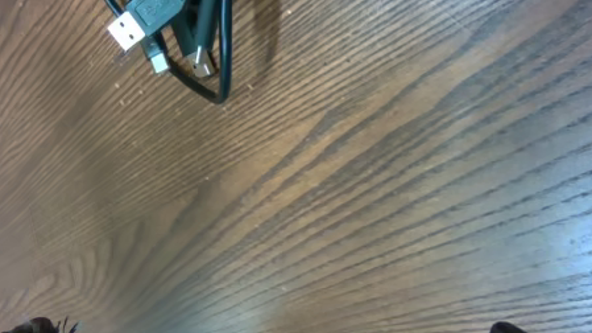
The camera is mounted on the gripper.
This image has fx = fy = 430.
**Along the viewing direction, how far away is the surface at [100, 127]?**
around 0.285 metres

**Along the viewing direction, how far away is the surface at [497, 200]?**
around 0.182 metres

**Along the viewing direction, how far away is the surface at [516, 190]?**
around 0.177 metres

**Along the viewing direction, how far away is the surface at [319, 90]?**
around 0.200 metres

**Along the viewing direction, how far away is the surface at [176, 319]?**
around 0.340 metres

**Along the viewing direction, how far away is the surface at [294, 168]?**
around 0.224 metres

